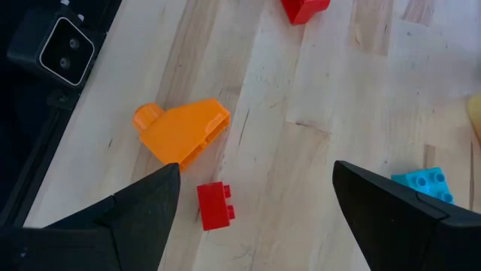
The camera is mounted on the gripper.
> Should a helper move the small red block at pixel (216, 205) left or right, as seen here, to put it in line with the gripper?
right
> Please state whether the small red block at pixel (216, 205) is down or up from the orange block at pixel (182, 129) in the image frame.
down
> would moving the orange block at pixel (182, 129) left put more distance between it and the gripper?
yes
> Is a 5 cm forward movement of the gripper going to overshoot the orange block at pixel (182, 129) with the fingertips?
no
